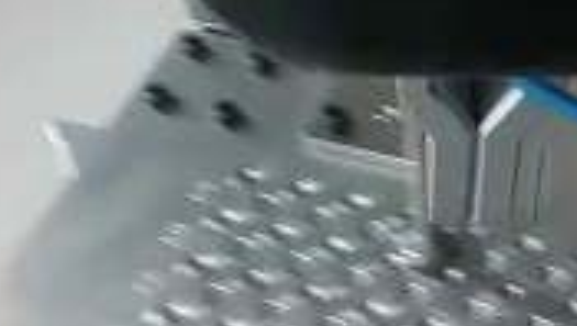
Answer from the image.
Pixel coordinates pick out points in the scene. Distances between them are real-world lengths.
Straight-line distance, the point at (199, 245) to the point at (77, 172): sixty-one millimetres.
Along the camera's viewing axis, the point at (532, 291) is three hundred fourteen millimetres out.
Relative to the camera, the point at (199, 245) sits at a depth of three hundred forty-four millimetres.
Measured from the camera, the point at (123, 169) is three hundred seventy-three millimetres away.
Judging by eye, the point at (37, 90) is one thousand four hundred ninety-six millimetres from the camera.
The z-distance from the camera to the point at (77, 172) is three hundred seventy-five millimetres.
